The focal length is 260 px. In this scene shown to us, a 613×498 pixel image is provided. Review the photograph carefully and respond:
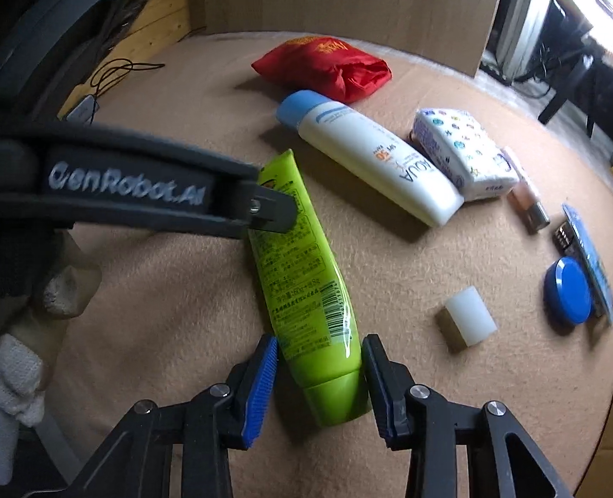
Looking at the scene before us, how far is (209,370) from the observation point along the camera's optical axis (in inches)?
5.03

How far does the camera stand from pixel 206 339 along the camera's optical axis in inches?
5.35

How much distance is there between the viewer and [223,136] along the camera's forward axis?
0.692 ft

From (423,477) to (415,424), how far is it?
0.025m

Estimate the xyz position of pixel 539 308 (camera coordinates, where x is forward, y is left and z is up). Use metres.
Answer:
(0.124, -0.160, -0.037)

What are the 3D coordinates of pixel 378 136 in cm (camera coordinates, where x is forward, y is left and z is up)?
(15.7, -4.6, 7.4)

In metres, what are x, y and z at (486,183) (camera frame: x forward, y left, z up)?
(0.143, -0.119, 0.047)

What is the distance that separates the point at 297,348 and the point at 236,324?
0.045 meters

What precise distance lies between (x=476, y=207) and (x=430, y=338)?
4.06 inches

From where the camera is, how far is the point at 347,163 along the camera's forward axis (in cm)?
16.2

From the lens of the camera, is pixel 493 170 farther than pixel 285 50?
No

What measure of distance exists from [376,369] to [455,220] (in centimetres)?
12.1

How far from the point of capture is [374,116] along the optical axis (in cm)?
20.9

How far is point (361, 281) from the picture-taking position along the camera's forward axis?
0.145m

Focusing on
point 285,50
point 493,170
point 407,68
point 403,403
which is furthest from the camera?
point 407,68

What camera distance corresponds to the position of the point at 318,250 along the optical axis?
0.126 meters

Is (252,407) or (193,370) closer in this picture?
(252,407)

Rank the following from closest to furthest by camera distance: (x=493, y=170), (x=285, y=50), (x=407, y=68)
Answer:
(x=493, y=170) → (x=285, y=50) → (x=407, y=68)

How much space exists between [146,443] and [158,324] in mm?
105

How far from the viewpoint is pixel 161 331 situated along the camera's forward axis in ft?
0.458

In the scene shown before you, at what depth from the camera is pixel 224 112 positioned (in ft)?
0.754

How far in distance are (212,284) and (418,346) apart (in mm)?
124
